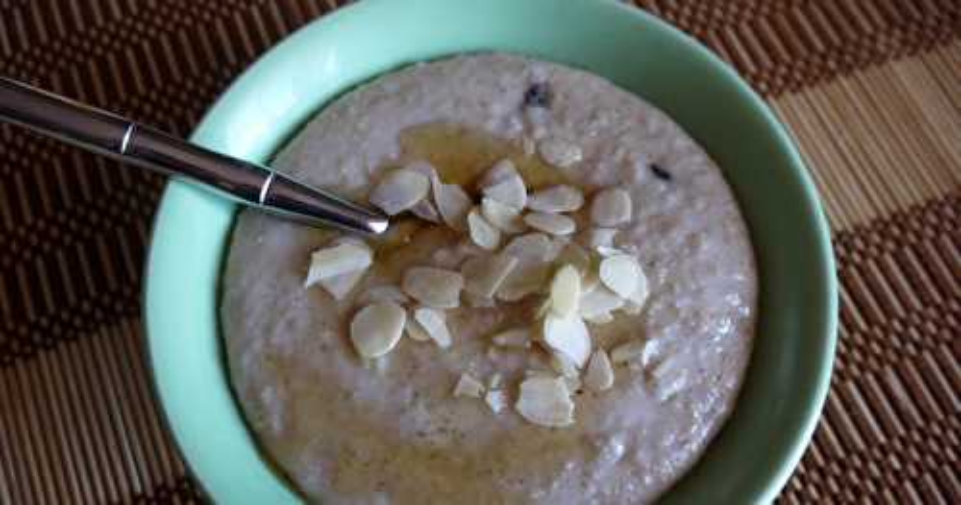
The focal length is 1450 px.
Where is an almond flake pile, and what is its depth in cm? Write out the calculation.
Pixel: (506, 275)
Edge pixels: (314, 252), (637, 313)
Apparent size = √((637 - 314)² + (313 - 252)²) = 329 px
Actual size ≈ 7.4 cm
Distance = focal length × actual size / apparent size = 1450 × 7.4 / 329 = 32.6 cm
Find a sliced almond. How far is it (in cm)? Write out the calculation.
Pixel: (337, 262)
Edge pixels: (308, 271), (369, 250)
Apparent size = √((369 - 308)² + (271 - 250)²) = 65 px
Actual size ≈ 1.5 cm
Distance = focal length × actual size / apparent size = 1450 × 1.5 / 65 = 33.5 cm
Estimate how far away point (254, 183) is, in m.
0.329
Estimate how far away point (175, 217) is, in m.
0.332
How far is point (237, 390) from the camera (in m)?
0.333
